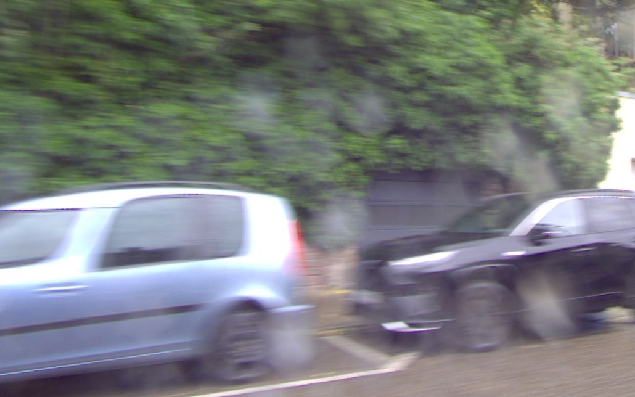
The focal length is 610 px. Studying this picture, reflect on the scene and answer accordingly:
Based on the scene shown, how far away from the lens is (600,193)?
13.1m

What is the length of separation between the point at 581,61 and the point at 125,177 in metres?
8.93

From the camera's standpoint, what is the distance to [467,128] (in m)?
10.7

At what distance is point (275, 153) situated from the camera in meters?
9.49

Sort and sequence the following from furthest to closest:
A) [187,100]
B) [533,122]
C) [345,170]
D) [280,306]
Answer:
[533,122], [345,170], [187,100], [280,306]

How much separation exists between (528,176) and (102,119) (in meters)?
7.73

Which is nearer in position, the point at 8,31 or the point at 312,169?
the point at 8,31

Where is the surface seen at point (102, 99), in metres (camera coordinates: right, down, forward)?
(-2.85, -1.29, 8.58)

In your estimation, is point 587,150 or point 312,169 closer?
point 312,169

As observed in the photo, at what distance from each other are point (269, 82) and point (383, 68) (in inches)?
75.0

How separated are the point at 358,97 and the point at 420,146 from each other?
165cm

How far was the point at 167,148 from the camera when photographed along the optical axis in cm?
911

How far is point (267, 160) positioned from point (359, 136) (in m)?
1.56

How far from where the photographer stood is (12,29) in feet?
25.7

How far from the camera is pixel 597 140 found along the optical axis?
1211cm

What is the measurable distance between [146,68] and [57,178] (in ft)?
6.04

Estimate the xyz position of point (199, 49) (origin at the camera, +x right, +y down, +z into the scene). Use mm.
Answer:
(-1657, -2058, 8921)

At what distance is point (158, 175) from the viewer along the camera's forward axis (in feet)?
29.6

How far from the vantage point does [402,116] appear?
33.2ft

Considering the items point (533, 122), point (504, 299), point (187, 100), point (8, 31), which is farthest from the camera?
point (533, 122)

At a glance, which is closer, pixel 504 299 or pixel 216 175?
pixel 504 299

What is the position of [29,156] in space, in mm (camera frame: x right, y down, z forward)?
(-3636, -521, 8300)

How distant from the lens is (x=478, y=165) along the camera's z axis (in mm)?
10970
